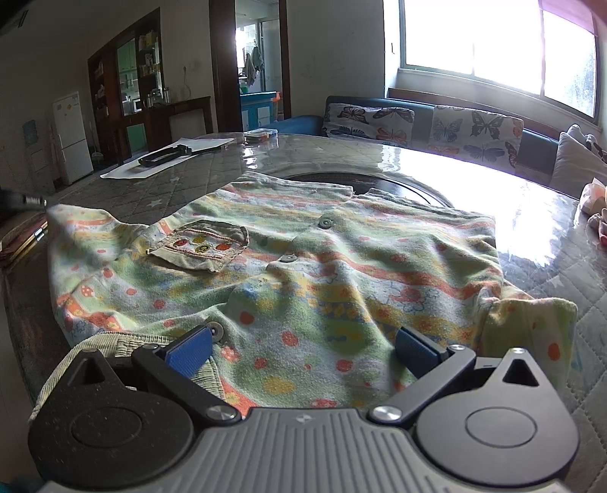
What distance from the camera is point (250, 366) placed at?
13.8 centimetres

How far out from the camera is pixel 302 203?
1.055ft

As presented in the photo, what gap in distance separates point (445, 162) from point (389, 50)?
182.8 cm

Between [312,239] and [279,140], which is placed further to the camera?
[279,140]

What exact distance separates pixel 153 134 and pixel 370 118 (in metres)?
2.280

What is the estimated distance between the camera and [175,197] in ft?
1.162

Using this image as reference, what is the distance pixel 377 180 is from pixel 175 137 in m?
3.124

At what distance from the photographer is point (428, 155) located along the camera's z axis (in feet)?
1.676

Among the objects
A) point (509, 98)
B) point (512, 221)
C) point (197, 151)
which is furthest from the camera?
point (509, 98)

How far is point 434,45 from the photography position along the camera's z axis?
177.0cm

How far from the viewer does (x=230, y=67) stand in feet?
7.228

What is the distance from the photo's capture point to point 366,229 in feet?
0.862

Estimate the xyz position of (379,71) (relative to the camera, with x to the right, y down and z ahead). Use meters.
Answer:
(0.533, -1.357, 1.610)

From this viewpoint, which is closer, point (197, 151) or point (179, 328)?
point (179, 328)

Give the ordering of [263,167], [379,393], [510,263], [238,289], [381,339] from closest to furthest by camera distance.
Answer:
1. [379,393]
2. [381,339]
3. [238,289]
4. [510,263]
5. [263,167]

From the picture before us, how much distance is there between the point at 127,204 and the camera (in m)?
0.353

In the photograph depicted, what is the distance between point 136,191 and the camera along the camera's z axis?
1.296 feet

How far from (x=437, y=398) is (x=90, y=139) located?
528.1 cm

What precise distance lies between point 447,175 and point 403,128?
1.416 metres

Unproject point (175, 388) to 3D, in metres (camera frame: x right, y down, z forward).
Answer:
(-0.035, 0.034, 0.066)

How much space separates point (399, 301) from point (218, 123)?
287.1cm

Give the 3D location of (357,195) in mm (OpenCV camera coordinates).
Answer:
(64, -83, 334)

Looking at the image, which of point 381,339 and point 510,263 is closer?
point 381,339
